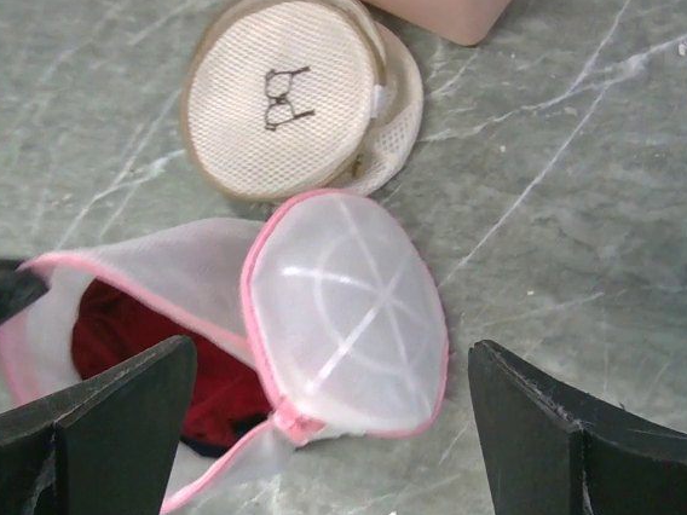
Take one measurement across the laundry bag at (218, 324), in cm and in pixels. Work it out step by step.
True size ≈ 15.5 cm
Endpoints: (194, 222), (255, 477)
Size in pixels = √((255 − 194)² + (477 − 222)²) = 262 px
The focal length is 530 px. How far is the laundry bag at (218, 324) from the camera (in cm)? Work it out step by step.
Depth = focal length × true size / size in pixels = 530 × 15.5 / 262 = 31.4 cm
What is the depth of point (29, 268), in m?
0.236
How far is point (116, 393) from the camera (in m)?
0.101
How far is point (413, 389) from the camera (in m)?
0.306
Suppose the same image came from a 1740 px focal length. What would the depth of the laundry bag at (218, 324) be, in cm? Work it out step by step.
Depth = focal length × true size / size in pixels = 1740 × 15.5 / 262 = 102.9 cm
